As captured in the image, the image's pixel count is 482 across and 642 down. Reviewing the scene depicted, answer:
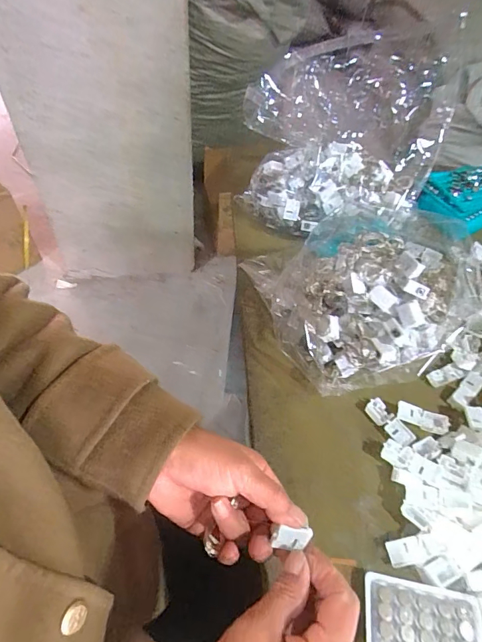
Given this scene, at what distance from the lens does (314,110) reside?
20.09 inches

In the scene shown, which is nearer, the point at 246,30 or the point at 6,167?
the point at 246,30

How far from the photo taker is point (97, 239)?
1257mm

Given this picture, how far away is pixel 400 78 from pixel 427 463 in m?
0.44

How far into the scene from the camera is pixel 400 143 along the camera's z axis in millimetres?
498

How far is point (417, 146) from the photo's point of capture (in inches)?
19.82

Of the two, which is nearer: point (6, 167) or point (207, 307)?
point (207, 307)

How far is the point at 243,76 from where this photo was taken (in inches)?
47.77

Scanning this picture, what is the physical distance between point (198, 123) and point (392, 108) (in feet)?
3.50

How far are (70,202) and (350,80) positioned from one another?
35.70 inches

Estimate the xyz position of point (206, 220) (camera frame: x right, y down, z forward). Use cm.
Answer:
(-12.2, -36.1, 141.5)

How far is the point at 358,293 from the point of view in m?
0.40

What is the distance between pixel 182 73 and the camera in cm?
88.1

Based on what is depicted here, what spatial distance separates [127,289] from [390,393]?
108.8cm

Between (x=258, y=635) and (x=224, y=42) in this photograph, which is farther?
(x=224, y=42)

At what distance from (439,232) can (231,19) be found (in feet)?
2.89

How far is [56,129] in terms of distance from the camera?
3.098 ft

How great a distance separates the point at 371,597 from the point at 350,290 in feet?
0.89

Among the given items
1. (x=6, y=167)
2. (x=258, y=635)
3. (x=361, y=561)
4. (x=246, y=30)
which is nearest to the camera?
(x=258, y=635)

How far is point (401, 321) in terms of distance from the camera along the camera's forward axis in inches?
16.02

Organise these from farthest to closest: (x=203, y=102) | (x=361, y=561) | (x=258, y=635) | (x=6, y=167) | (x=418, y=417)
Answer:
(x=6, y=167) > (x=203, y=102) > (x=418, y=417) > (x=361, y=561) > (x=258, y=635)

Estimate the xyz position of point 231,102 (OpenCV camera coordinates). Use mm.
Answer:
(-32, -726, 1315)

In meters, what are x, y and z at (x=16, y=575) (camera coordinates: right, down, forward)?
(-0.120, 0.136, 0.214)
